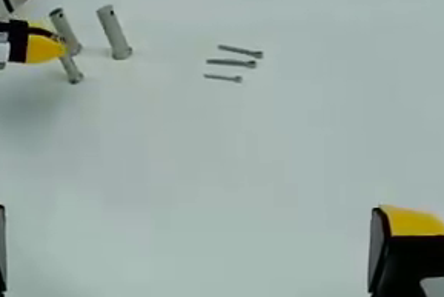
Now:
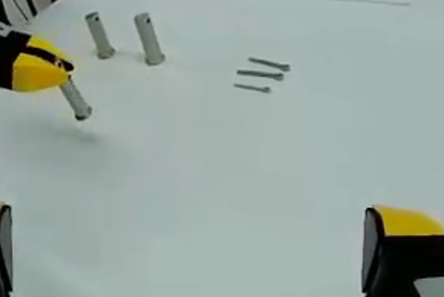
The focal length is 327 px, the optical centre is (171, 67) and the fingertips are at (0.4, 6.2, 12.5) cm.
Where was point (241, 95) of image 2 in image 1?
[213, 85]
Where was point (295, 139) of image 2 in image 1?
[271, 130]
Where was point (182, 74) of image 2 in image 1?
[151, 67]
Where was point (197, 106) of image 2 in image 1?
[167, 100]
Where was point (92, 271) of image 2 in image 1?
[88, 264]
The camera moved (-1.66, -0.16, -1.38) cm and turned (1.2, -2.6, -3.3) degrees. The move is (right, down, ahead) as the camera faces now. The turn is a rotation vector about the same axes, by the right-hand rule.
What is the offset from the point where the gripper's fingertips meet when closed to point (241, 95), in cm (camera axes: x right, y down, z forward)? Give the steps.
In image 1: (213, 85)
Lens distortion: too large to triangulate
Depth ~ 32.5 cm
Right of the camera = (x - centre x) * depth / focal length = (241 - 171) * 32.5 / 327 = 7.0 cm
Down from the camera = (y - centre y) * depth / focal length = (95 - 67) * 32.5 / 327 = 2.8 cm
From the fingertips = (right, down, depth) - fingertips = (7.0, 2.8, 32.5) - (0.4, 6.2, 12.5) = (6.6, -3.4, 20.0) cm
If I closed now, would that point be between the fingertips? no
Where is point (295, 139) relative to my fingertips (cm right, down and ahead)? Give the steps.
In image 1: (271, 130)
Lens distortion: too large to triangulate
Depth ~ 26.1 cm
Right of the camera ~ 10.6 cm
Down from the camera ~ 6.1 cm
From the fingertips = (right, down, depth) - fingertips = (10.6, 6.1, 26.1) - (0.4, 6.2, 12.5) = (10.2, -0.1, 13.6) cm
If I closed now, would that point be between the fingertips? no
